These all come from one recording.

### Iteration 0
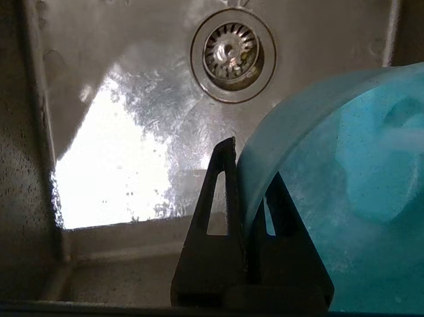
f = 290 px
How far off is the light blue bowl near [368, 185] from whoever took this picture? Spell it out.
One hundred sixty-five millimetres


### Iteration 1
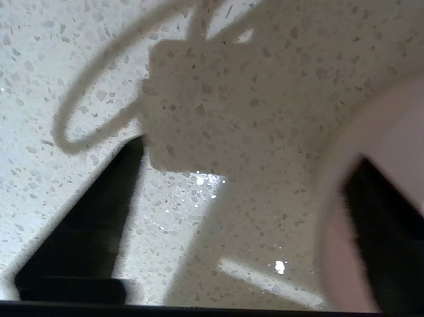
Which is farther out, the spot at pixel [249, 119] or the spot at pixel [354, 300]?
The spot at pixel [354, 300]

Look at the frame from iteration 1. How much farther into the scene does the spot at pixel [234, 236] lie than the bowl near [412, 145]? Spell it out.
Twenty-six millimetres

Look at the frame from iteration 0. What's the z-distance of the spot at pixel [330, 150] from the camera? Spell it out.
One hundred fifty-five millimetres

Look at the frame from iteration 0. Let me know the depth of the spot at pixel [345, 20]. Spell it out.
Four hundred seven millimetres

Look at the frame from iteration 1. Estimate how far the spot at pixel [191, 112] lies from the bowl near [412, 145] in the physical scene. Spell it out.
One hundred three millimetres

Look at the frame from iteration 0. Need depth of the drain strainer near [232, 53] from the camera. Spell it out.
Three hundred seventy-eight millimetres

